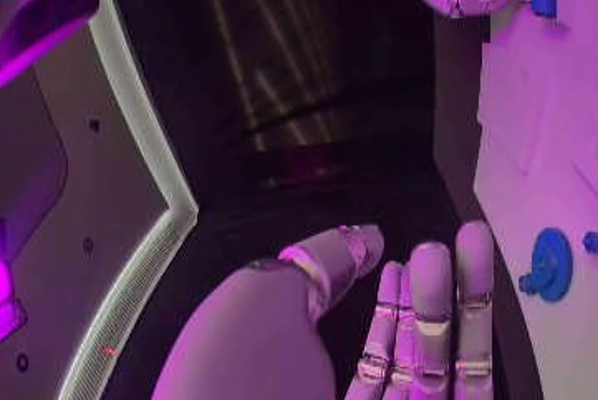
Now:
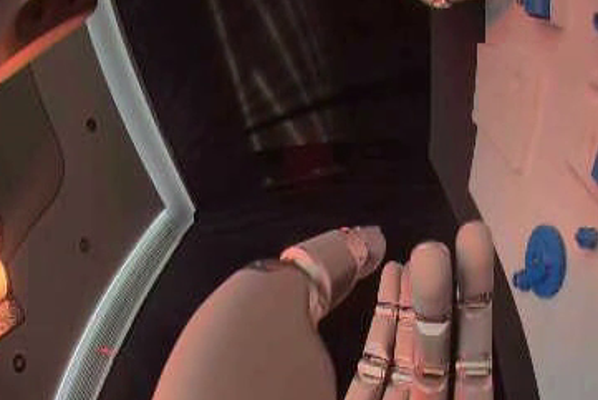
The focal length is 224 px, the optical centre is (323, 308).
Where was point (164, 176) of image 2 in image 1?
[167, 176]
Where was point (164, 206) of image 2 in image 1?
[167, 207]
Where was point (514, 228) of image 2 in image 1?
[520, 230]
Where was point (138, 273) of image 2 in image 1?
[140, 272]
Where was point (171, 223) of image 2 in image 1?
[174, 223]
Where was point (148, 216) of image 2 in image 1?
[151, 216]
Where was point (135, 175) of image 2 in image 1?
[137, 175]
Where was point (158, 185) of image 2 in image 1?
[161, 185]
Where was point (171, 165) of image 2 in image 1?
[174, 165]
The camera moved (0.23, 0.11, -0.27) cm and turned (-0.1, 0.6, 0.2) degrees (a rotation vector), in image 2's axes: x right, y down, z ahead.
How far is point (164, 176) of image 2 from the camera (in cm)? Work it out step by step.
In image 1: (167, 176)
Lens distortion: too large to triangulate
Depth by eye ~ 146.3 cm
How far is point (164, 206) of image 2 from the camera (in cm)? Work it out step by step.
In image 1: (167, 207)
Lens distortion: too large to triangulate
Depth by eye ~ 150.1 cm
